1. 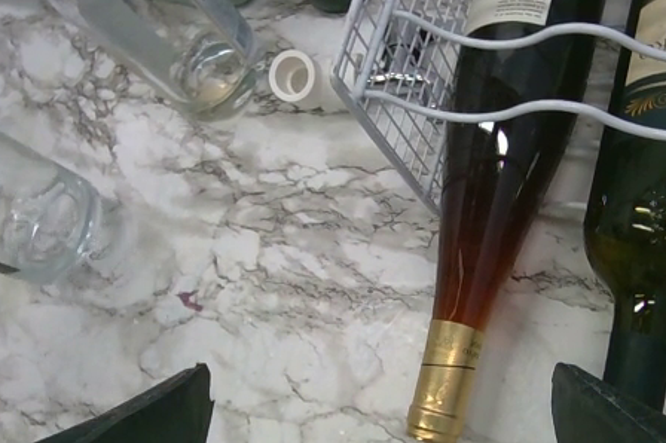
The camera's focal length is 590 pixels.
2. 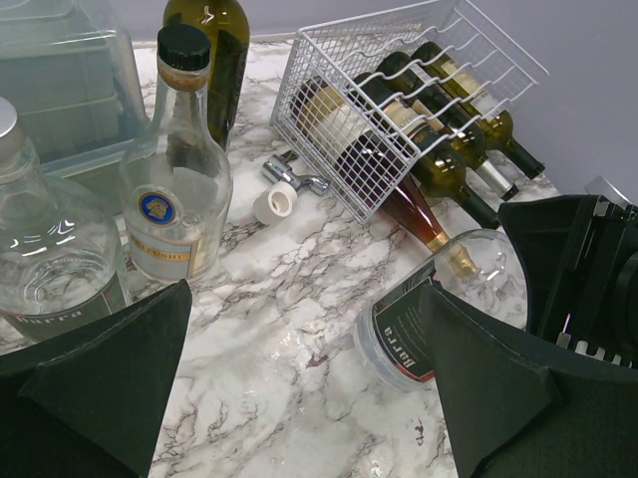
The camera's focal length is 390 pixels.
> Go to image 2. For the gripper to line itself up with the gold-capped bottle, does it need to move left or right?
Left
